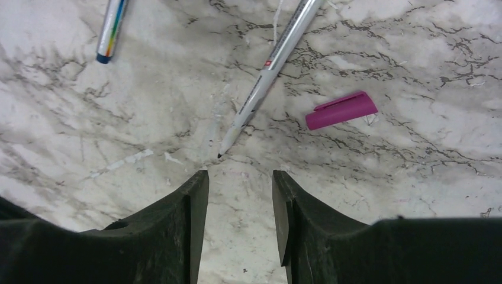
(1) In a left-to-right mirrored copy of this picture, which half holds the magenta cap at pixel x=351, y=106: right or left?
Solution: left
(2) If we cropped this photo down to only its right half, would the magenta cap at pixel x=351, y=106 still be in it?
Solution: yes
